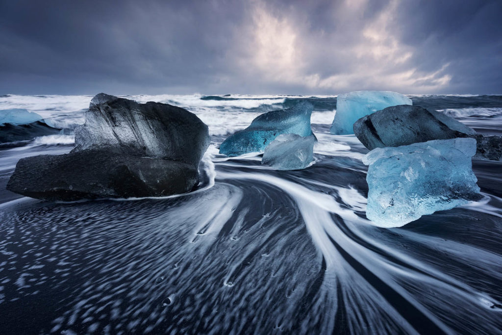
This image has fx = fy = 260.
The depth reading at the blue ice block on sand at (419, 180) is 1.74 meters.
